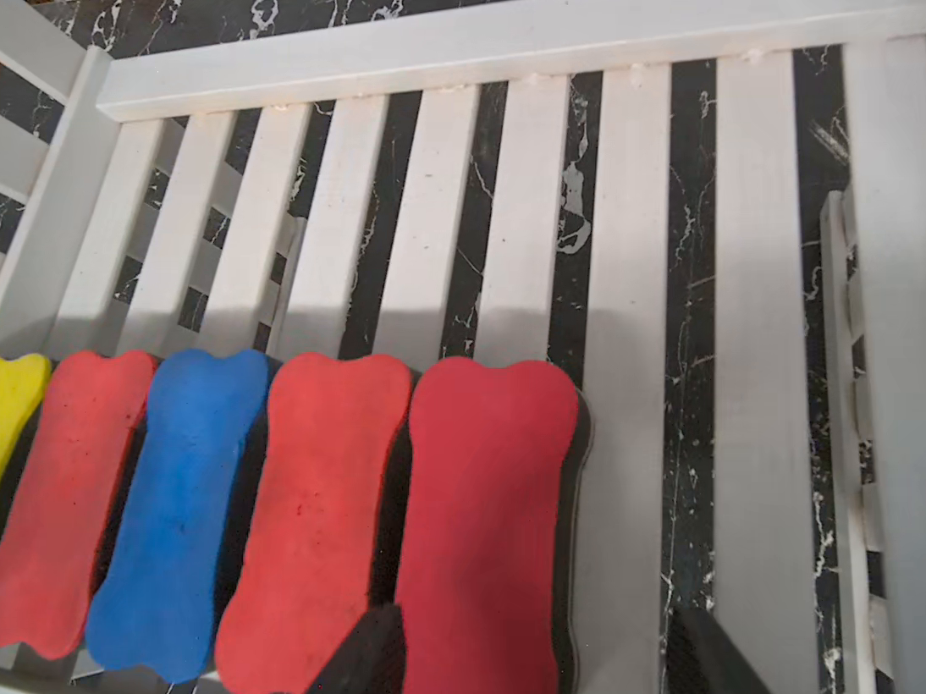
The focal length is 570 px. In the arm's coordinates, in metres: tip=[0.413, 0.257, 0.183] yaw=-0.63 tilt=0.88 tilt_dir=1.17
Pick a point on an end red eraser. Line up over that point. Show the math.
End red eraser: at (486, 543)
Going straight down, the gripper lands at: (559, 627)
Error right in the image: about -0.014 m
Error up in the image: about 0.014 m
Image right, in the arm's axes = (cos(yaw), sin(yaw)) = (cos(-0.63), sin(-0.63)) = (0.808, -0.589)
Image up, in the arm's axes = (-sin(yaw), cos(yaw)) = (0.589, 0.808)
Move = error right * image right + error up * image up = -0.014 * (0.808, -0.589) + 0.014 * (0.589, 0.808) = (-0.003, 0.020) m
New position = tip + move = (0.413, 0.257) + (-0.003, 0.020) = (0.410, 0.277) m
Length of the move = sqrt((-0.003)^2 + 0.020^2) = 0.02022 m
Lined up to begin with (within 0.02 m)? 0.02022 >= 0.02, so no
